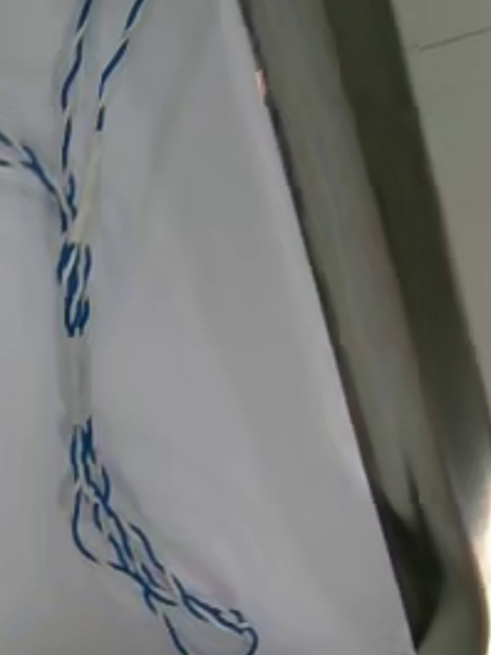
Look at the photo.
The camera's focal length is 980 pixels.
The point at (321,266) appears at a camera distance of 0.213 m.
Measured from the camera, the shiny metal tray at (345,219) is 0.199 m away.
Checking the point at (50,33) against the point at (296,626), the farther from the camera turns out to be the point at (296,626).
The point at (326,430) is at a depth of 0.224 m.
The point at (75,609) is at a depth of 0.228 m.
